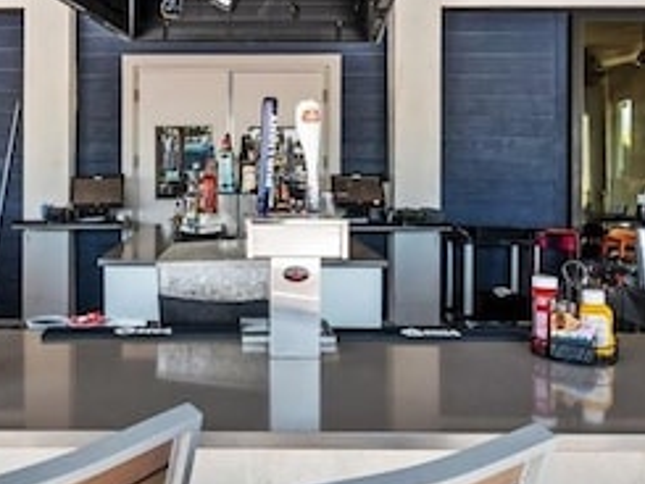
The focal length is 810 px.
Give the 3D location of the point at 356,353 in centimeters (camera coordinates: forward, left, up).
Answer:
(197, -7, -26)

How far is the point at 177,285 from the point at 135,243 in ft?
4.95

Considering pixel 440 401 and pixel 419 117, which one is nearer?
pixel 440 401

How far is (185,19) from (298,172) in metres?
1.30

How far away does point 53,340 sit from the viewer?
199 centimetres

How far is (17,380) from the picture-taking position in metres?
1.67

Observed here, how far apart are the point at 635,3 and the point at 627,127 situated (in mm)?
1048

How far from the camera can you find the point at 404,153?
655 centimetres

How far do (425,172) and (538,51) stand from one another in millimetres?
1397

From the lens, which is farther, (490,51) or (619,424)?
(490,51)

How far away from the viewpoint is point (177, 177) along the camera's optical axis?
258 inches

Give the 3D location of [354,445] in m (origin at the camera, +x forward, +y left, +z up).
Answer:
(1.44, -0.04, -0.34)

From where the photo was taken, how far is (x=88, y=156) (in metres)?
6.58

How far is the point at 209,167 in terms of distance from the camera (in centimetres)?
617

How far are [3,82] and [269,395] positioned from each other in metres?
5.62

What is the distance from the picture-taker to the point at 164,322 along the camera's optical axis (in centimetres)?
255

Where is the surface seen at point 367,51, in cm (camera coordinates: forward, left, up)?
(669, -34, 159)

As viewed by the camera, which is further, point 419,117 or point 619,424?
point 419,117

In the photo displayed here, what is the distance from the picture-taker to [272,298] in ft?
6.26

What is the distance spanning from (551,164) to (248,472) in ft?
19.0

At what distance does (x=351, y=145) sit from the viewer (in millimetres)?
6817
